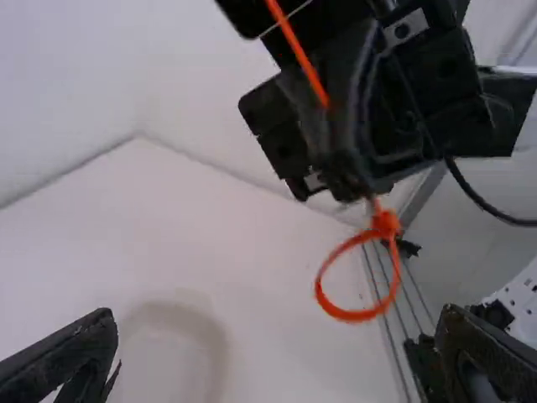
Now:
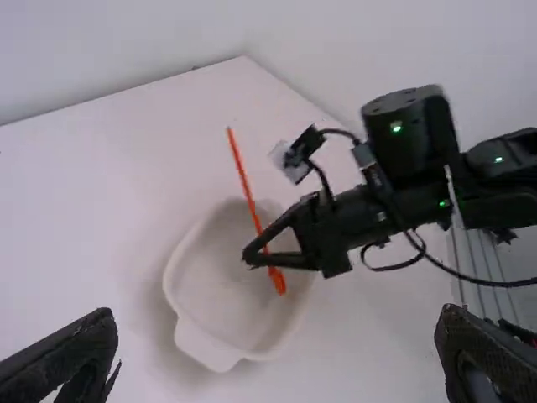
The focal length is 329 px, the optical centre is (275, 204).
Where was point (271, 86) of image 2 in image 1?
[171, 160]
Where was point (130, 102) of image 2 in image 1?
[12, 218]
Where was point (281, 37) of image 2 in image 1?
[171, 114]
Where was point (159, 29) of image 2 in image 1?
[34, 139]
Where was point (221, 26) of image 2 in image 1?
[106, 118]
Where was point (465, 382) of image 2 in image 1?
on the gripper
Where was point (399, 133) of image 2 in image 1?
moved
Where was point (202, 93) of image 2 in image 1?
[97, 187]
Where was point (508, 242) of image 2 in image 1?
[416, 254]
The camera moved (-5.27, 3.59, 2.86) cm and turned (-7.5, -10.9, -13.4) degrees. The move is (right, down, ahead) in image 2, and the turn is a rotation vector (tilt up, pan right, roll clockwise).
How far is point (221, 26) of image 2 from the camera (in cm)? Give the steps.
In image 1: (106, 118)
Lens distortion: small
With the camera's turn undone = (106, 118) rotated by (7.5, 10.9, 13.4) degrees = (200, 49)
Parallax in y = 49 − 26 = 23 px
Pixels from centre = 49 − 204 = -155 px
Depth = (focal length × move down − pixels from centre × move ahead) ÷ parallax = (329 × 3.59 − (-155) × 2.86) ÷ 23 = (1181.11 − (-443.3)) ÷ 23 = 1624.41 ÷ 23 = 70.6 cm
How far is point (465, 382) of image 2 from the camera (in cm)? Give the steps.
In image 1: it moves with the camera, so can't triangulate
Estimated depth ≈ 8.1 cm
